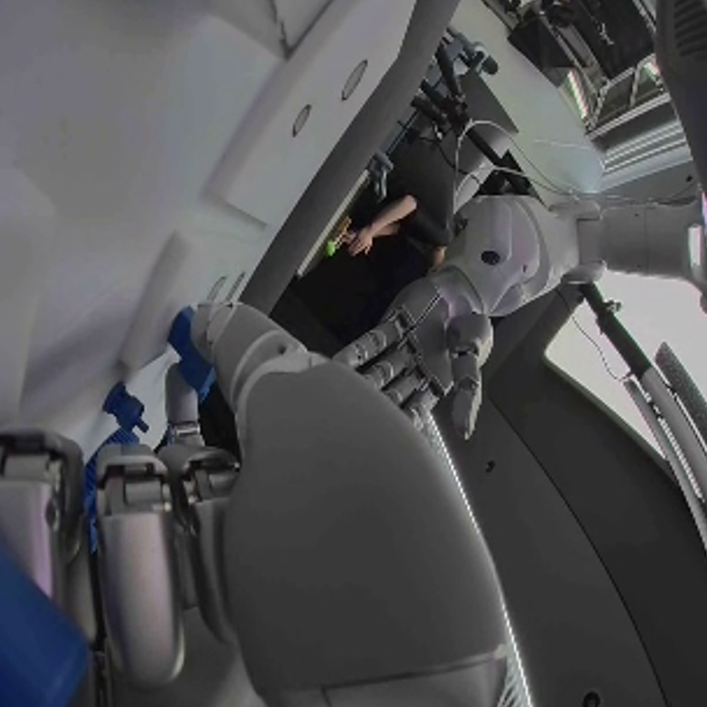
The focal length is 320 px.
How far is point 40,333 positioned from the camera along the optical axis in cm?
4.9

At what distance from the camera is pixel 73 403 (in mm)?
80

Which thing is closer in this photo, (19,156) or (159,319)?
(19,156)

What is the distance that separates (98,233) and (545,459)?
2.374 metres

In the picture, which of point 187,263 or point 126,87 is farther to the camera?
point 187,263

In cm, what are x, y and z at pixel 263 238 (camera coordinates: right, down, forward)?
(-6.1, -6.7, 21.5)

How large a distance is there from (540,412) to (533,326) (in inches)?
31.33

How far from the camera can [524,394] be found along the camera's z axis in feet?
7.838

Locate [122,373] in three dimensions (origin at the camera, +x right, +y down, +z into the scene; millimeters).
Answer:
(-101, 4, 112)

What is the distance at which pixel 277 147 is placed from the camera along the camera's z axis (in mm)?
118

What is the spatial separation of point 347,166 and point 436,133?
1230 mm

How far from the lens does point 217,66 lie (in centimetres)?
6.4

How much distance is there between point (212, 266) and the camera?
13.0 cm

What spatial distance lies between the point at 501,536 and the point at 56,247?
7.593 feet

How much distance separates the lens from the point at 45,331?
0.051 m

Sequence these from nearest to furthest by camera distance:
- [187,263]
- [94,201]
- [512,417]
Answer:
[94,201], [187,263], [512,417]

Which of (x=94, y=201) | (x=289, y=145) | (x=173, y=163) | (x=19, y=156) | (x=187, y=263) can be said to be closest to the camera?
(x=19, y=156)

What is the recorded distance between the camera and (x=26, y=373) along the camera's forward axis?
0.049 metres

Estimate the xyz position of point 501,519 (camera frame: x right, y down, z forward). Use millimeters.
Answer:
(1048, 843, 1944)

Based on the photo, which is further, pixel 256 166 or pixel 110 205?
pixel 256 166

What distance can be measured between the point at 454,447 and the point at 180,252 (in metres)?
2.897

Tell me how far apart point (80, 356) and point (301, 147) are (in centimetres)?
12.6

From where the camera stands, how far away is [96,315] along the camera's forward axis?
0.236 ft
